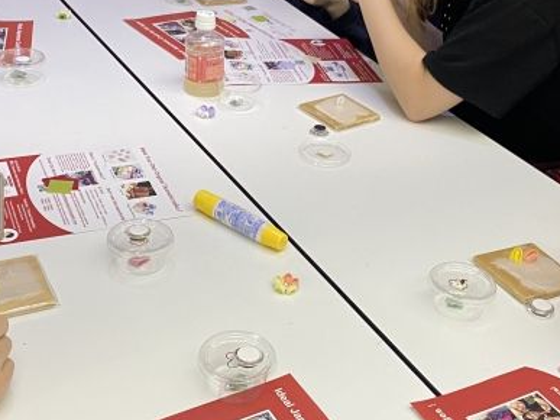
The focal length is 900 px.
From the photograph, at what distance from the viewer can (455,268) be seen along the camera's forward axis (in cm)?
115

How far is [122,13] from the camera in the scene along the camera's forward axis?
187 cm

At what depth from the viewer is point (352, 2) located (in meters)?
2.09

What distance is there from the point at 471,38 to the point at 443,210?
13.5 inches

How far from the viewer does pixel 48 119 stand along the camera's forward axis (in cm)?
142

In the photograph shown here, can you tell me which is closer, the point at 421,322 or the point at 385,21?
the point at 421,322

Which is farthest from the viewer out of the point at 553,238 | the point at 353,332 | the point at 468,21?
the point at 468,21

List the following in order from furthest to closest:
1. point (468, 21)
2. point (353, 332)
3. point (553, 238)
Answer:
point (468, 21)
point (553, 238)
point (353, 332)

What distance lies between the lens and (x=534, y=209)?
1311 mm

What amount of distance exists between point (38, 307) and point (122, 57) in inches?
29.1

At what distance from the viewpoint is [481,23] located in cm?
146

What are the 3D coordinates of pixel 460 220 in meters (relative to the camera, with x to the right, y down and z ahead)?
(0.25, 0.01, 1.27)

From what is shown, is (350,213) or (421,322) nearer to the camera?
(421,322)

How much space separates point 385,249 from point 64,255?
412mm

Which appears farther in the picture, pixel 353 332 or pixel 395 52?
pixel 395 52

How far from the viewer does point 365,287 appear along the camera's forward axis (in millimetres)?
1113

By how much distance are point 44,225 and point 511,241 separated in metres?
0.63

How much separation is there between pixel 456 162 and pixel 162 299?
1.89 ft

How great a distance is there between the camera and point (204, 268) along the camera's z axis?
3.68ft

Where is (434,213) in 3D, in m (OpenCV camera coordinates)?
(0.22, 0.00, 1.28)

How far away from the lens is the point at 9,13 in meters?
1.81

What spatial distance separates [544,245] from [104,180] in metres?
0.62

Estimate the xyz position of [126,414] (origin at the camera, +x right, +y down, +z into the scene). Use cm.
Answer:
(-15, 20, 90)
